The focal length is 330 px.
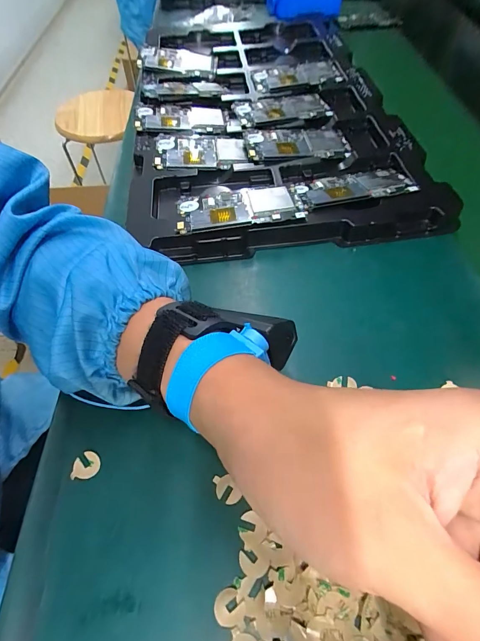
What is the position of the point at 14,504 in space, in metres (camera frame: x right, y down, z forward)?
(-0.215, 0.175, 0.318)

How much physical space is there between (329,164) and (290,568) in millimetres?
383

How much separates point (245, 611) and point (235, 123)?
0.492 m

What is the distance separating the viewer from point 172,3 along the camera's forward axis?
70.2cm

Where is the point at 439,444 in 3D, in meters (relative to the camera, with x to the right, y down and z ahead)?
(0.060, 0.037, 0.102)

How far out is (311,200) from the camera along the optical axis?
0.336 meters

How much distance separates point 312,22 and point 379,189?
420 millimetres

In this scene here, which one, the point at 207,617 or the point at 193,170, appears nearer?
the point at 207,617

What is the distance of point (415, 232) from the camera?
33.2 cm

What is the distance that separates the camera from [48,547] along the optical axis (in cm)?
20.5

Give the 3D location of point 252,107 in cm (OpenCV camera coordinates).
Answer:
(1.7, -28.6, 44.6)

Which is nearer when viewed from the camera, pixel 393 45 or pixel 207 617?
pixel 207 617

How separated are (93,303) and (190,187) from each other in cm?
23.7

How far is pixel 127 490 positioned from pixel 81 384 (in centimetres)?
7.8

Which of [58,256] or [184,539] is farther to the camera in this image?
[58,256]

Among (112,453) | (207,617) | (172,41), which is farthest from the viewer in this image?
(172,41)

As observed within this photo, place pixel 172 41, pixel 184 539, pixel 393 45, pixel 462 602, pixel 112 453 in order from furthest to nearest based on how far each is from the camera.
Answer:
pixel 393 45
pixel 172 41
pixel 112 453
pixel 184 539
pixel 462 602

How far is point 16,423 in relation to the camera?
1.212ft

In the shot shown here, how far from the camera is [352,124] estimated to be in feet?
1.384

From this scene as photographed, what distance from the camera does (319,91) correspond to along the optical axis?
46.8 cm

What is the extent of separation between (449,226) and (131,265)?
307mm

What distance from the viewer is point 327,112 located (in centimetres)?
43.7

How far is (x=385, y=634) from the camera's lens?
17.5 cm
